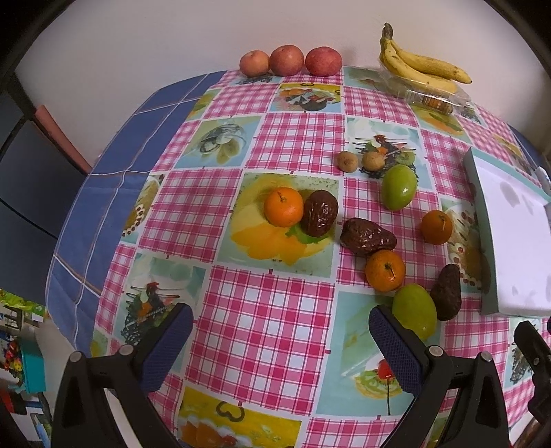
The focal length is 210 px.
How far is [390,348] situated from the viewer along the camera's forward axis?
0.265 ft

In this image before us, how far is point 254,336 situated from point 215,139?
0.280 m

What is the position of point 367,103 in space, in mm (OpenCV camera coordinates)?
(149, -233, 275)

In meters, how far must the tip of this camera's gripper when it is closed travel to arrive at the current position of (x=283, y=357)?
0.072

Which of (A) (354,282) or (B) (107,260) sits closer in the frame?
(A) (354,282)

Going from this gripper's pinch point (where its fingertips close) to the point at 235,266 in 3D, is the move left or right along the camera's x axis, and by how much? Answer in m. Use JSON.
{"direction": "left", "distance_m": 0.043}

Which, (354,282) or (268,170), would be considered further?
(268,170)

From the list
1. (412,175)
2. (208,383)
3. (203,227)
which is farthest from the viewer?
(203,227)

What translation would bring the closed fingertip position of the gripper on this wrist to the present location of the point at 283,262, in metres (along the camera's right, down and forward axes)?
(0.005, -0.016, 0.070)

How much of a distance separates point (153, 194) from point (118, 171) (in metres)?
0.158

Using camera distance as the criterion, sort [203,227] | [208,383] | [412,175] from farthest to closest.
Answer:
1. [203,227]
2. [412,175]
3. [208,383]

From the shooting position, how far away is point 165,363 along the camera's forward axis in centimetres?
7.1

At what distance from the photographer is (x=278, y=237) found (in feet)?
0.695

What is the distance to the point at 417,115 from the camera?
254 mm

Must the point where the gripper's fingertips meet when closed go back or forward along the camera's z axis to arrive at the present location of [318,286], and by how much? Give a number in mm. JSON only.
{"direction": "forward", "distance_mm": 56}

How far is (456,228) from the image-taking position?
0.184 metres

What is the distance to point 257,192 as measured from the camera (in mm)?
236

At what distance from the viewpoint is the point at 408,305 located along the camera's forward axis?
0.457 feet

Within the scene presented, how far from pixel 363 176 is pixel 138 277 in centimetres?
29.7

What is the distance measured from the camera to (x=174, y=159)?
288 millimetres

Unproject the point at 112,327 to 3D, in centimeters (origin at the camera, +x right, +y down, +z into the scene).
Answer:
(-21.3, 10.8, 19.2)

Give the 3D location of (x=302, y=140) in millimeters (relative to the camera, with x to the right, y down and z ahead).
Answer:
(32, -137, 261)

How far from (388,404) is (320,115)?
368mm

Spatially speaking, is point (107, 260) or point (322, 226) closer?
point (322, 226)

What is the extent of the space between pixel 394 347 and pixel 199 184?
266 millimetres

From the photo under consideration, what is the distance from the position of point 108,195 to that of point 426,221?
1.591 ft

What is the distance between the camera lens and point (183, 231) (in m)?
0.231
